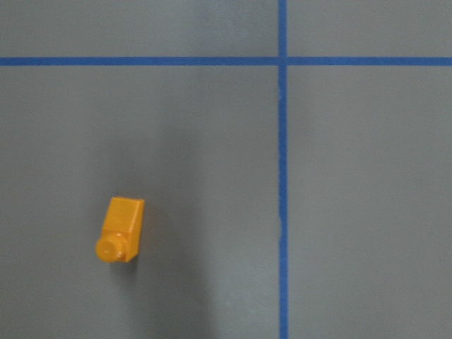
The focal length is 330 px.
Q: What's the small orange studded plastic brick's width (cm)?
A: 4.0 cm
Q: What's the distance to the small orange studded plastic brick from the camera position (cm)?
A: 32.6 cm
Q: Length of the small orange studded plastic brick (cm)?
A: 7.0 cm
